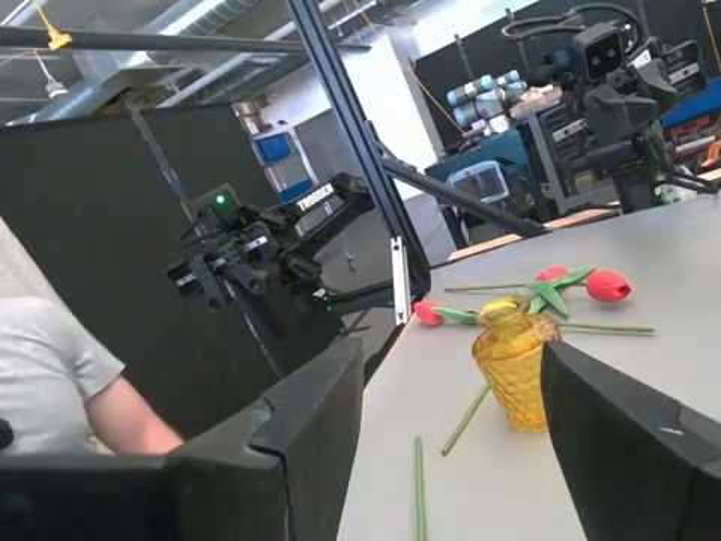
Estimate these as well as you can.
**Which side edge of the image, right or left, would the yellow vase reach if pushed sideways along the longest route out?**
left

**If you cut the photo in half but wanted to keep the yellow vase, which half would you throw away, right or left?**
left

